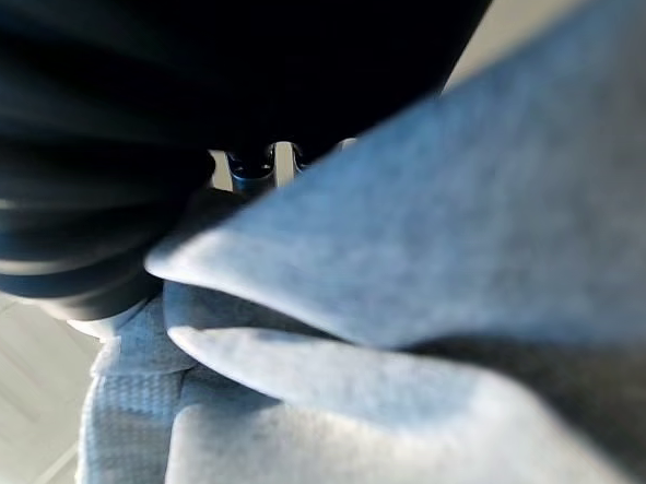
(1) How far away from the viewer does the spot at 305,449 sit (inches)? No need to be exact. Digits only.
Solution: 2
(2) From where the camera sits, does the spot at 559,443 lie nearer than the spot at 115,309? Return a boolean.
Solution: True
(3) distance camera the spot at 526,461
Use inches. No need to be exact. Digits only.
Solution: 2
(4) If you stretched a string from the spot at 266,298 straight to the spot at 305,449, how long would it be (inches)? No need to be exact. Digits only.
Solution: 1
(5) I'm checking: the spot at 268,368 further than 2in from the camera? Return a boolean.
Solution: True
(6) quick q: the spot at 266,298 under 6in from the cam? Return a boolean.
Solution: True
